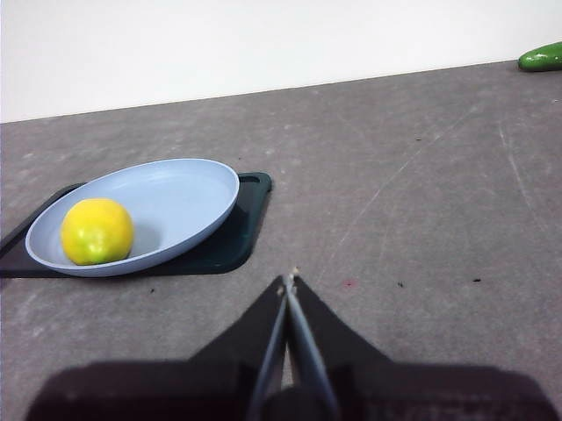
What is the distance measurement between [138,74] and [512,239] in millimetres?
708

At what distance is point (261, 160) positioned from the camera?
50.8 cm

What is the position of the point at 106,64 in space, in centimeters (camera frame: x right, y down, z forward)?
(-34.6, -27.7, 76.0)

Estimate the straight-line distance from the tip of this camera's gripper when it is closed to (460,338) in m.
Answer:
0.16

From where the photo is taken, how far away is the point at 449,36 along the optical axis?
683 mm

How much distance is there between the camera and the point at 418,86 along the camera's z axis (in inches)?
25.65

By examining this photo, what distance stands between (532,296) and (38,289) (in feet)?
1.29

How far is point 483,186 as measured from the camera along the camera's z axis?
0.38 meters

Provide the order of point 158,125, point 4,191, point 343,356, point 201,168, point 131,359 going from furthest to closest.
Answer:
point 158,125 → point 4,191 → point 201,168 → point 131,359 → point 343,356

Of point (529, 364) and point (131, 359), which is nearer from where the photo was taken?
point (529, 364)

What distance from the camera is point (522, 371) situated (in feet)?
0.73

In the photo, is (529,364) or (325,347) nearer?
(325,347)

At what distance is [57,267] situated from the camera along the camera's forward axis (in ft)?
1.01

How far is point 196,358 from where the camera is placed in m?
0.08

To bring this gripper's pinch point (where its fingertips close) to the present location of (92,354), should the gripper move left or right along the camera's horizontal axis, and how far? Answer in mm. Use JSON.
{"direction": "left", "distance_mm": 137}

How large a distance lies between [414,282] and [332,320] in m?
0.21

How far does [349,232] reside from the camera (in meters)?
0.35

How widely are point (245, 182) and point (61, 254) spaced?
195 millimetres

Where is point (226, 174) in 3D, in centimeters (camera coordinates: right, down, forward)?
(-6.5, -3.6, 41.3)

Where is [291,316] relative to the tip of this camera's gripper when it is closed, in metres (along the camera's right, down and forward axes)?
(0.001, 0.004, -0.022)

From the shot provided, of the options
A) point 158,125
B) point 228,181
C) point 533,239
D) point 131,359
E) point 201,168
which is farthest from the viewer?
point 158,125

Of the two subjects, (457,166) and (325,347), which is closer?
(325,347)

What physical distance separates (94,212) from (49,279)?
0.301 feet

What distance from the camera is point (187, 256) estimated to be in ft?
1.14

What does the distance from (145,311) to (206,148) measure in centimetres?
30.8

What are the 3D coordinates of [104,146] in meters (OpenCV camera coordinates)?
(-0.291, -0.099, 0.632)

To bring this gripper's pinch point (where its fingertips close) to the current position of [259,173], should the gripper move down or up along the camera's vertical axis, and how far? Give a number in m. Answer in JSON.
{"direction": "up", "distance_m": 0.068}
